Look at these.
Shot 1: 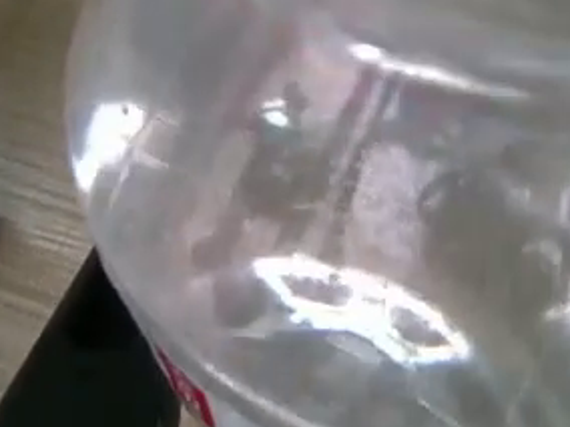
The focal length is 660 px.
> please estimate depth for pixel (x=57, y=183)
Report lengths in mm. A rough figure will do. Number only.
215
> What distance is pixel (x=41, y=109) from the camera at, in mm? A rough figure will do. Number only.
225
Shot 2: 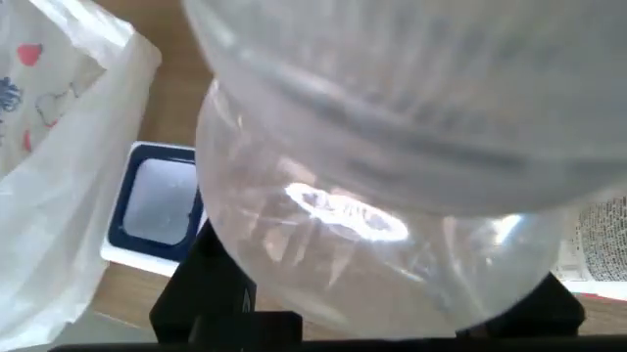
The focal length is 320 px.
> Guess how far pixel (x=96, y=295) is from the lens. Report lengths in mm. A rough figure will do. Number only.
313
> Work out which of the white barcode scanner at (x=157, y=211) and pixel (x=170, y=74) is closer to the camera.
white barcode scanner at (x=157, y=211)
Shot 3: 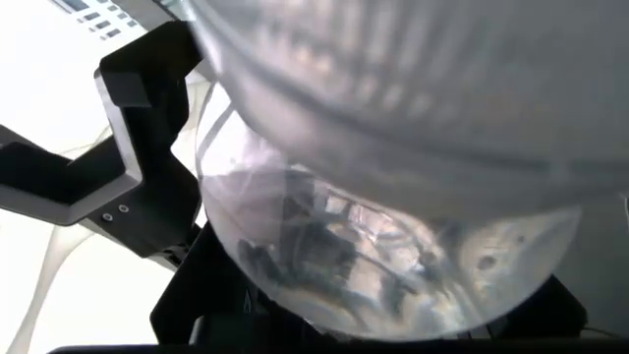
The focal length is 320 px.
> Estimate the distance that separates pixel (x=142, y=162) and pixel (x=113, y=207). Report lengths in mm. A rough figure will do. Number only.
58
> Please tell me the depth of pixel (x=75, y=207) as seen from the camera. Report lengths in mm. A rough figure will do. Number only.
282
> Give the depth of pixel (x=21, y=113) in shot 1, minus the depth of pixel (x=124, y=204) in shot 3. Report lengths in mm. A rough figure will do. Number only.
-57
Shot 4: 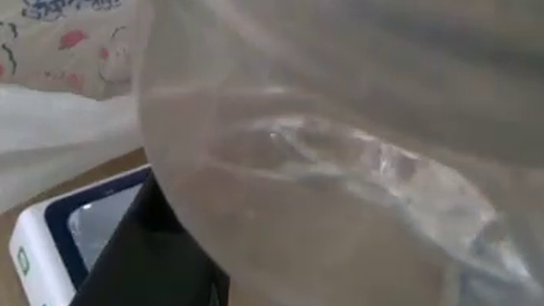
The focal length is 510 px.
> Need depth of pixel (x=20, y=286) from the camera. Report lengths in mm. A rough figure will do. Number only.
399
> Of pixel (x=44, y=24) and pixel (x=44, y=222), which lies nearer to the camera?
pixel (x=44, y=222)
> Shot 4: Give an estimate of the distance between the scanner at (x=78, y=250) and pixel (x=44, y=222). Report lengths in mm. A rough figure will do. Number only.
31
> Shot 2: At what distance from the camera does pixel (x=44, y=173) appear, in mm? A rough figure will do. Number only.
246
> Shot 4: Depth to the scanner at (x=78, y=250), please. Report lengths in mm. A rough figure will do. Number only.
366
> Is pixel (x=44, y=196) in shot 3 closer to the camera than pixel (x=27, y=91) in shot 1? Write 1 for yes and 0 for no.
0
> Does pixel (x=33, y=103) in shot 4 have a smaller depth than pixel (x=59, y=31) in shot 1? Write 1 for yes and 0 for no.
0
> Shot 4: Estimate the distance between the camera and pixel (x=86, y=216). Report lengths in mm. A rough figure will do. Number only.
382
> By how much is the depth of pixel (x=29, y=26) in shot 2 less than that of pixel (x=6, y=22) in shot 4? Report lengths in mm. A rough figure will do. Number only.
99
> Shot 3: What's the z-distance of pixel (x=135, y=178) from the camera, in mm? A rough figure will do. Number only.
268
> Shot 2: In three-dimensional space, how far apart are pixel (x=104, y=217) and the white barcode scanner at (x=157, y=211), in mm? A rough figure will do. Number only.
75
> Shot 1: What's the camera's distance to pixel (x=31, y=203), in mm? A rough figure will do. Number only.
212
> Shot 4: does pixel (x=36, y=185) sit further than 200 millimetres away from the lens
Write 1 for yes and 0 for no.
1
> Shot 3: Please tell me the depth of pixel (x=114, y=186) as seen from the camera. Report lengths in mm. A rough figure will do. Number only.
273
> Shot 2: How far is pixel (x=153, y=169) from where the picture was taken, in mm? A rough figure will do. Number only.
284
